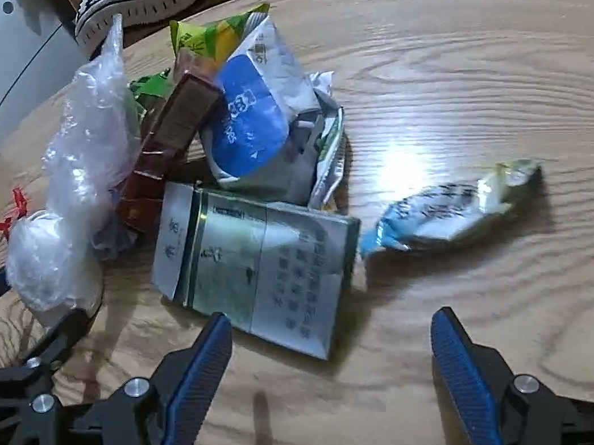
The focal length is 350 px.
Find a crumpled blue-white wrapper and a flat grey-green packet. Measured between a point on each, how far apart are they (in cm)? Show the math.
Crumpled blue-white wrapper: pixel (445, 212), depth ≈ 13.7 cm
Flat grey-green packet: pixel (262, 267), depth ≈ 13.7 cm
Gap across the image ≈ 7.7 cm
Depth gap = 13.7 - 13.7 = 0.0 cm
Distance = sqrt(gap across the image^2 + depth gap^2) = sqrt(7.7^2 + 0.0^2) = 7.7 cm
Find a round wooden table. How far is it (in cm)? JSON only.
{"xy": [531, 84], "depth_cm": 17.8}
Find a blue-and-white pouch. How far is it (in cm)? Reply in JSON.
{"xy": [252, 124], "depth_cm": 15.2}
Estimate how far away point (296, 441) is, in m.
0.12
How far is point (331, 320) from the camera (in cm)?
12.8
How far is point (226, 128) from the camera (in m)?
0.15
